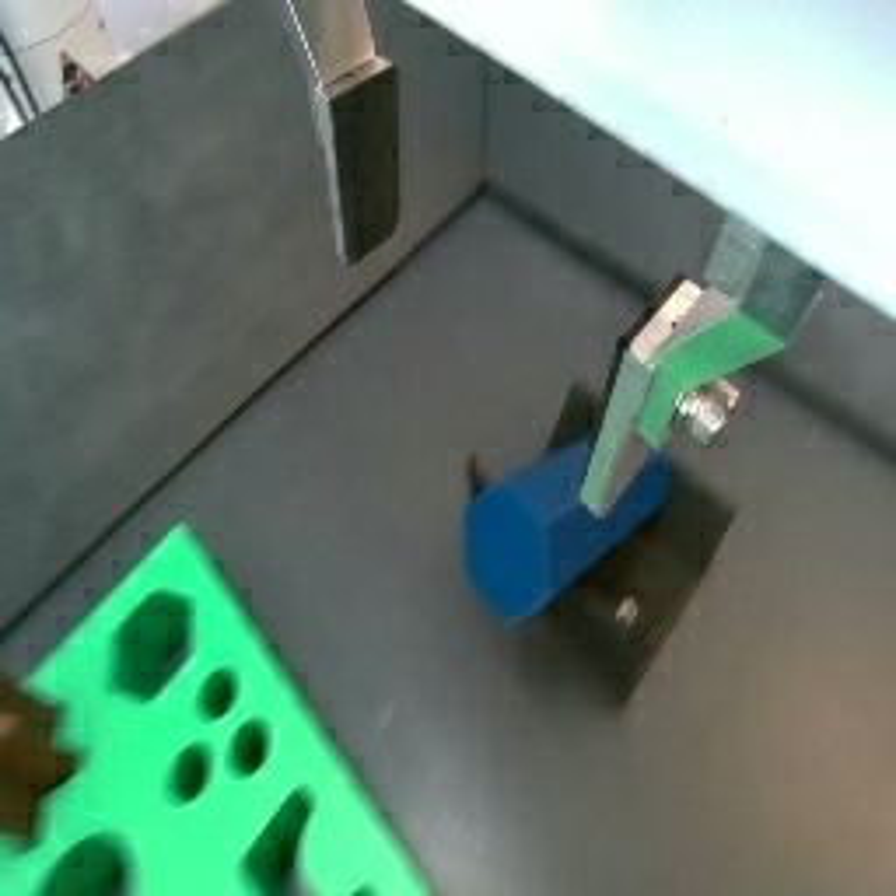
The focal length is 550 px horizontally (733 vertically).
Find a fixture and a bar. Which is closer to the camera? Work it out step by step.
Fixture: at (666, 596), depth ~ 33.6 cm
Bar: at (561, 519), depth ~ 24.0 cm
Depths: 24.0 < 33.6
Closer: bar
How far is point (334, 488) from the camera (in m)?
0.413
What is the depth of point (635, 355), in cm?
10.8
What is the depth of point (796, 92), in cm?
6.1
